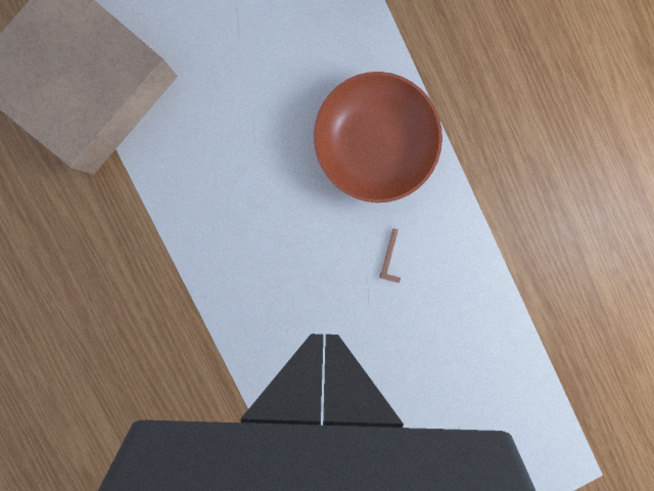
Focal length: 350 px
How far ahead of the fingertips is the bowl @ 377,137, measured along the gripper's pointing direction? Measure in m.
0.235 m
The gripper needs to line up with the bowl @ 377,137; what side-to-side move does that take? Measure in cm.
4.5 cm right
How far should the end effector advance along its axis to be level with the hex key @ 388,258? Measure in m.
0.179 m
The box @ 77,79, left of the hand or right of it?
Left
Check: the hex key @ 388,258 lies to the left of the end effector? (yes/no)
No
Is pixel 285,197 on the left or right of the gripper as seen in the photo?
Left
